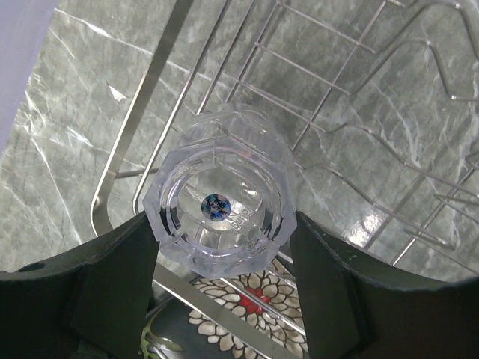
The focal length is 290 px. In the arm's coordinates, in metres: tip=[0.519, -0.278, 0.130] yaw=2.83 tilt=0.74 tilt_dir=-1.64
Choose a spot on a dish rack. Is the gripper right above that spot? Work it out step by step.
Dish rack: at (451, 200)
Spot straight below the gripper: (226, 216)
Error right in the image ≈ 0.150 m
Error up in the image ≈ -0.007 m (measured in the arm's xy plane; from this camera angle, the point appears above the landing spot)
Image right, in the arm's axes = (cos(yaw), sin(yaw)) = (cos(2.83), sin(2.83)) = (-0.952, 0.307)
Image up, in the arm's axes = (-sin(yaw), cos(yaw)) = (-0.307, -0.952)
Move = error right × image right + error up × image up = 0.150 × (-0.952, 0.307) + (-0.007) × (-0.307, -0.952) = (-0.141, 0.053) m
New position = tip + move = (0.519, -0.278) + (-0.141, 0.053) = (0.378, -0.225) m
Length of the move = √((-0.141)² + 0.053²) = 0.151 m
Lined up (within 0.02 m)? 0.151 ≥ 0.02, so no
